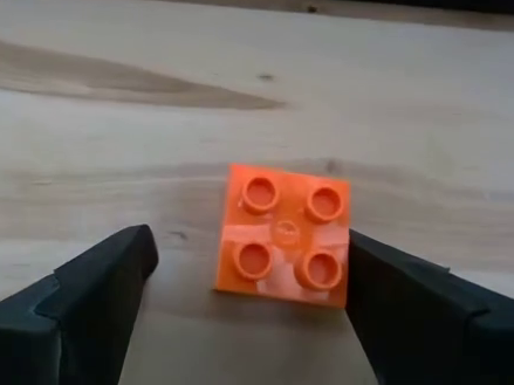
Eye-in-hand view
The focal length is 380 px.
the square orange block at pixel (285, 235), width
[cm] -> Approximately 3.1 centimeters
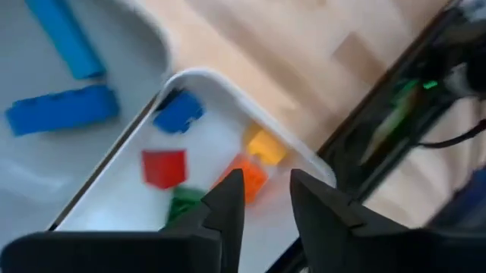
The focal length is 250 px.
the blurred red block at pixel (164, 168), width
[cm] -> Approximately 3.9 centimeters
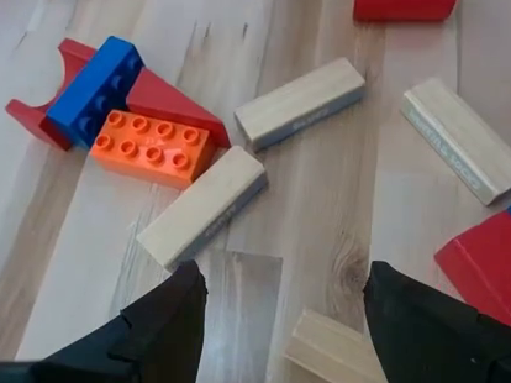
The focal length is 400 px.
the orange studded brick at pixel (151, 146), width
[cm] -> Approximately 3.3 centimeters
